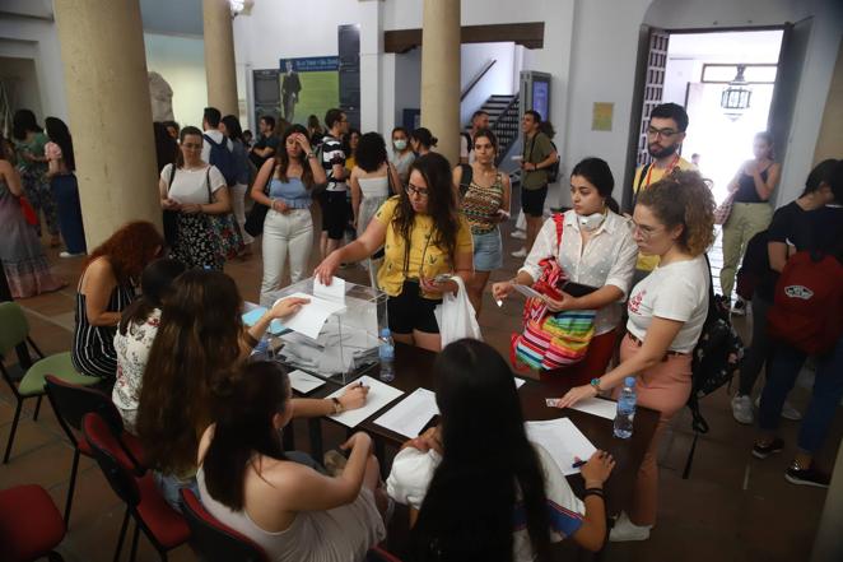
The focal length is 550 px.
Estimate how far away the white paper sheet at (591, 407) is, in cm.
221.6
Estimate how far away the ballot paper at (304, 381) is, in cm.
243.6
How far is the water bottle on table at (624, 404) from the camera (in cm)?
206.4
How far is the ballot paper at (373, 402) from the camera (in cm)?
228.7
